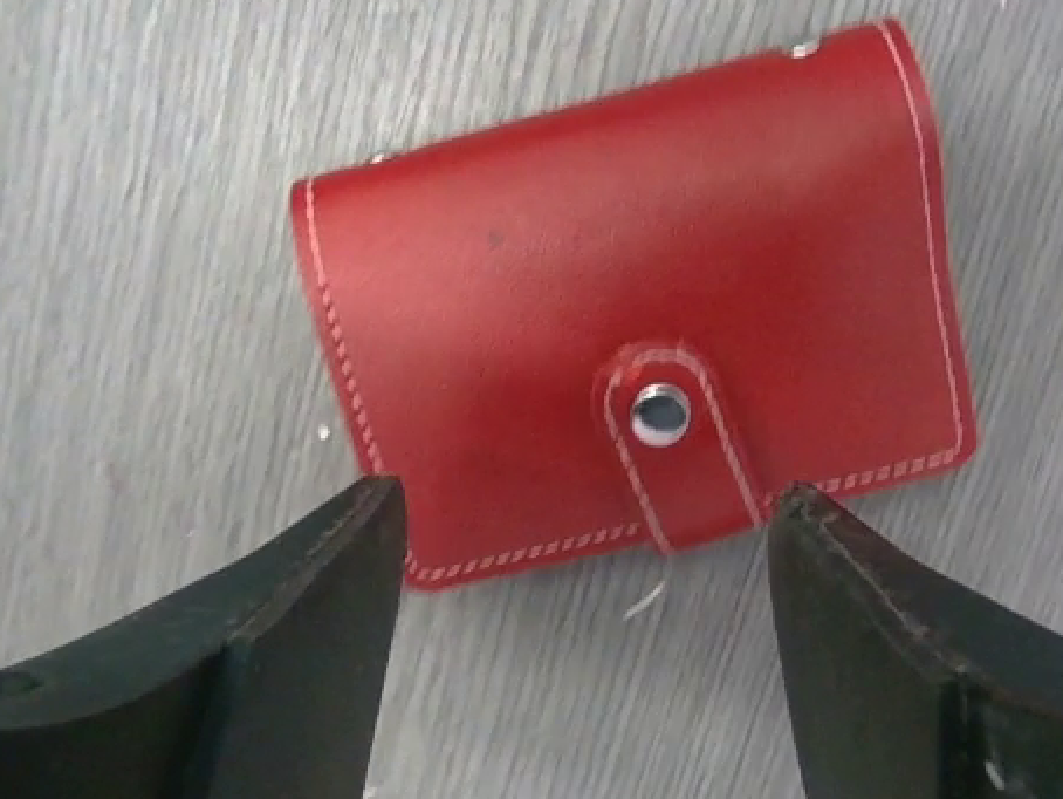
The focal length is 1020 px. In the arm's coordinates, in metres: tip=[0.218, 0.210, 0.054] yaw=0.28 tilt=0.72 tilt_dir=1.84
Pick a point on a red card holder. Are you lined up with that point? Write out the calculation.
Red card holder: pixel (635, 298)
Spot straight below the gripper: (579, 461)
Offset right in the picture ≈ 0.009 m
Offset up in the picture ≈ 0.029 m
Picture right, in the arm's axes = (cos(yaw), sin(yaw)) = (cos(0.28), sin(0.28)) = (0.961, 0.276)
Picture up, in the arm's axes = (-sin(yaw), cos(yaw)) = (-0.276, 0.961)
Move = offset right · picture right + offset up · picture up = 0.009 · (0.961, 0.276) + 0.029 · (-0.276, 0.961) = (0.001, 0.030) m
New position = tip + move = (0.218, 0.210) + (0.001, 0.030) = (0.219, 0.240) m
Distance to move = √(0.001² + 0.030²) = 0.030 m
Lined up (within 0.02 m)? 0.030 ≥ 0.02, so no
